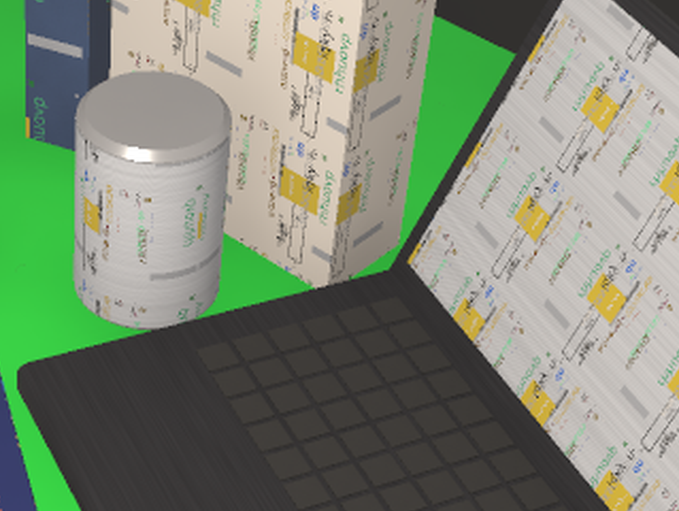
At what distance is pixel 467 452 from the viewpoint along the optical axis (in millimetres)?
835

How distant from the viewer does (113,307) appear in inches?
34.86

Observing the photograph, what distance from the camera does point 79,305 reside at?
35.66 inches

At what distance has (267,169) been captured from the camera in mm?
916

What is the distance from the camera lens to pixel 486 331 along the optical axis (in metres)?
0.877

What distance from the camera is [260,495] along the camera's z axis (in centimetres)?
80.2

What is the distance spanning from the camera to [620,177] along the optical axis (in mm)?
824

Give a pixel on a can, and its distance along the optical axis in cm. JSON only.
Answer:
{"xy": [150, 199], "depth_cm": 84.0}

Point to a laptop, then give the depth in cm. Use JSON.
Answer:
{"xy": [528, 422], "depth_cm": 85.0}

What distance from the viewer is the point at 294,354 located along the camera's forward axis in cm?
87.5
